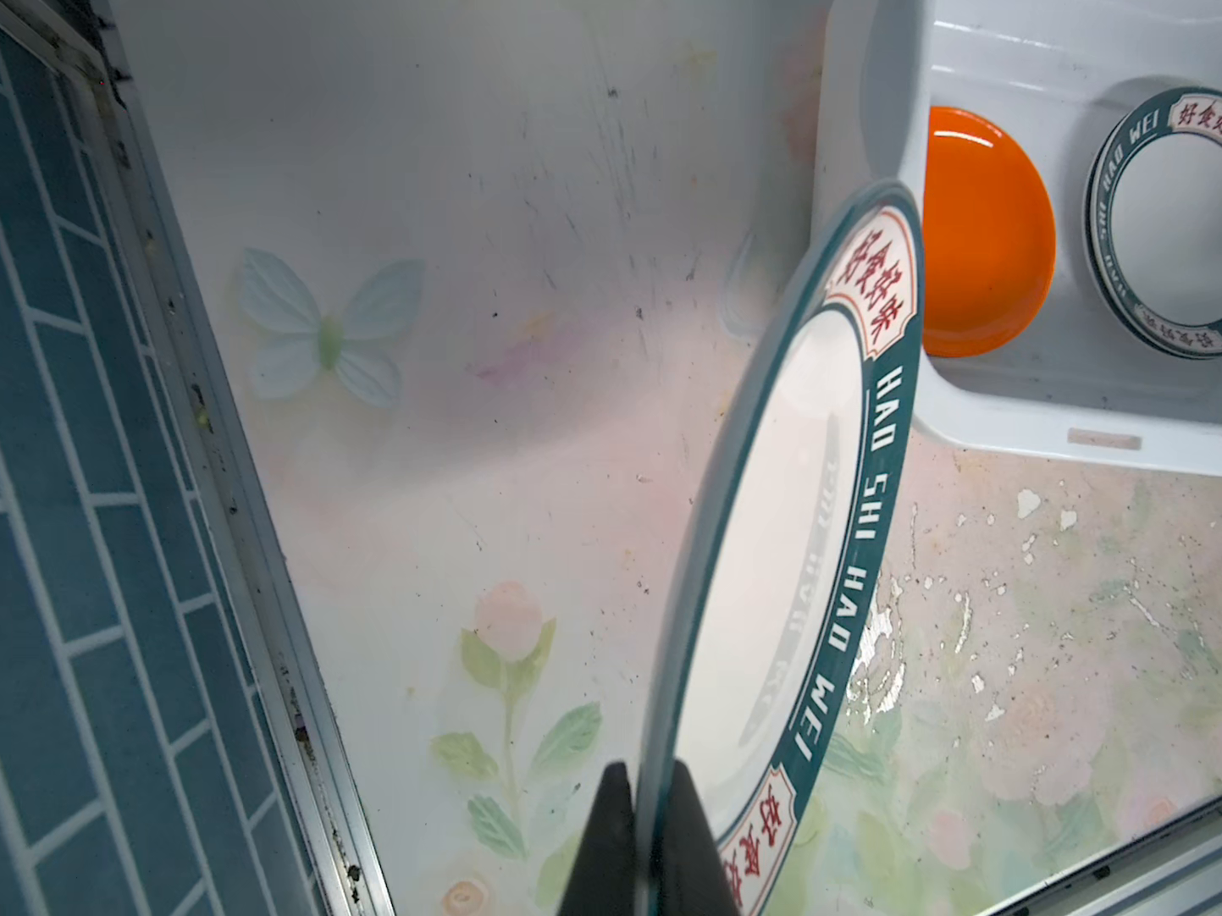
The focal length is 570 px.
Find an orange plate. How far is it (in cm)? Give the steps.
Pixel: (987, 210)
Opposite edges: (988, 121), (990, 349)
Apparent size = √((990 - 988)² + (349 - 121)²) = 228 px
Real size ≈ 13.8 cm
Distance = focal length × real size / apparent size = 570 × 13.8 / 228 = 34.5 cm
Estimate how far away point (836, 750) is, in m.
0.386
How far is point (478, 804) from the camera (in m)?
0.353
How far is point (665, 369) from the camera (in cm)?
37.1
